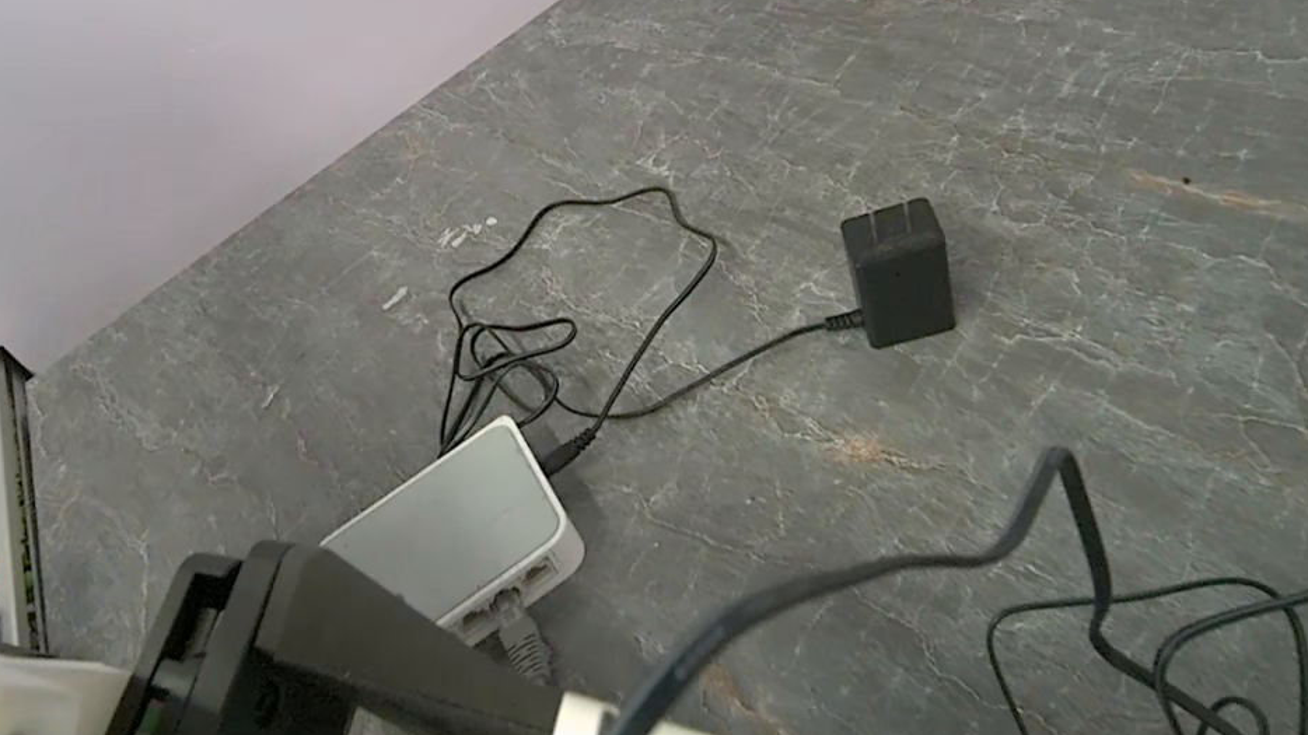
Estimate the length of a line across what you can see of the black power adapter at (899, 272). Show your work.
Physical size ≈ 5.5 cm
Edges: (888, 206), (911, 340)
Size in the image = √((911 - 888)² + (340 - 206)²) = 136 px
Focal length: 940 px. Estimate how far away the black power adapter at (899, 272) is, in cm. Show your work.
Depth = focal length × physical size / size in the image = 940 × 5.5 / 136 = 38.0 cm
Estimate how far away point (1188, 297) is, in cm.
35.6
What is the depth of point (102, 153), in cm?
63.9
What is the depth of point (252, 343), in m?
0.558
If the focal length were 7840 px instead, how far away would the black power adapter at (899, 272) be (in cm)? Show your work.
Depth = focal length × physical size / size in the image = 7840 × 5.5 / 136 = 317.1 cm
